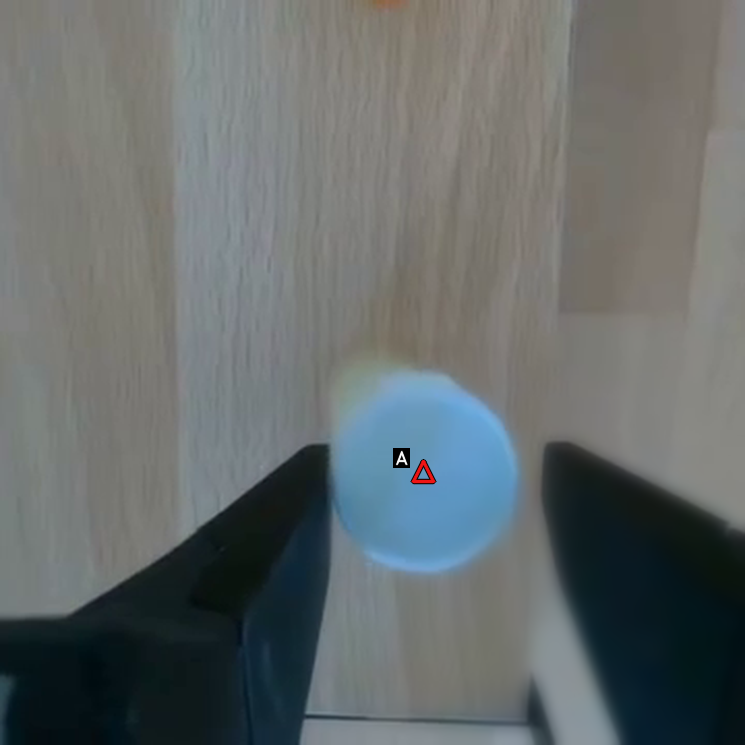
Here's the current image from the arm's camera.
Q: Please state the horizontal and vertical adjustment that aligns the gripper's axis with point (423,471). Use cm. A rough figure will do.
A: 0 centimeters to the left and 1 centimeter up
